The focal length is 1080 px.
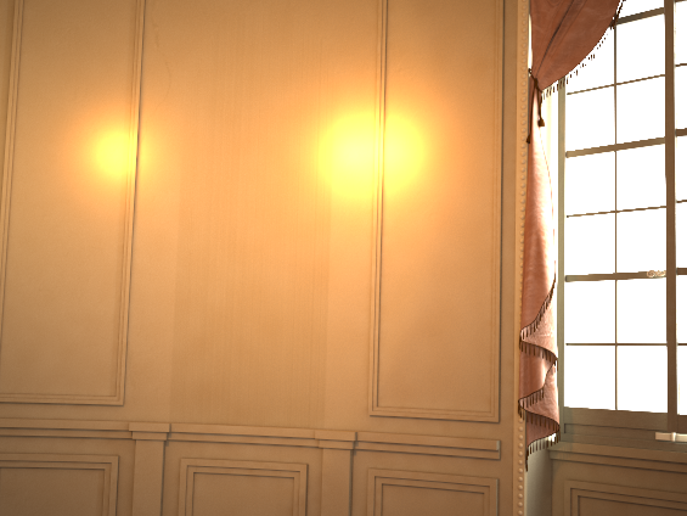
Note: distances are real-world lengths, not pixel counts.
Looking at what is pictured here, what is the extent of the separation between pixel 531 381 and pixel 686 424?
28.2 inches

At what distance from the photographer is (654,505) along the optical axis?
4896 mm

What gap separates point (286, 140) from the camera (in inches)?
229

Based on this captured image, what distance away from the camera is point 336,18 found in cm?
581

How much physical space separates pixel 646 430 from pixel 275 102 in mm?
2554

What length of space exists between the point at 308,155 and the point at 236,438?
5.08 feet

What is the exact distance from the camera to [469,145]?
5.43 meters

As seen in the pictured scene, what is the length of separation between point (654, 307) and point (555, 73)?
3.98 ft

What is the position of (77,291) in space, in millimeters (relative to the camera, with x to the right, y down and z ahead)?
(-1438, 180, 5806)

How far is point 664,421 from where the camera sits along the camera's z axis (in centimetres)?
487

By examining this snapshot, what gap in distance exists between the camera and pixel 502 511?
515 centimetres

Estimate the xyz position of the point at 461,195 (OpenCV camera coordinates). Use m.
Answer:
(0.59, -0.32, 5.43)

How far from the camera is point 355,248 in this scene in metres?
5.64

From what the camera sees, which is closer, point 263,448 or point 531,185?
point 531,185

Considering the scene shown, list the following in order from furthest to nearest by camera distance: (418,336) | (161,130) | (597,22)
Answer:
(161,130), (418,336), (597,22)

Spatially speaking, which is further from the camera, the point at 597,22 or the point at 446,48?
the point at 446,48

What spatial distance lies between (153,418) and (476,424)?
1.73 metres

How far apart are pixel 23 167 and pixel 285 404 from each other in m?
1.91

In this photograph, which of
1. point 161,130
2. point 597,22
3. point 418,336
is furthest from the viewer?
point 161,130

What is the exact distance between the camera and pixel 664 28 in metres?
4.91

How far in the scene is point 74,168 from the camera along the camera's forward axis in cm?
586

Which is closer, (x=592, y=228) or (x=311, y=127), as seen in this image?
(x=592, y=228)

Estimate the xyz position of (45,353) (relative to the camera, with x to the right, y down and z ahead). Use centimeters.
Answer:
(-159, 51, 575)
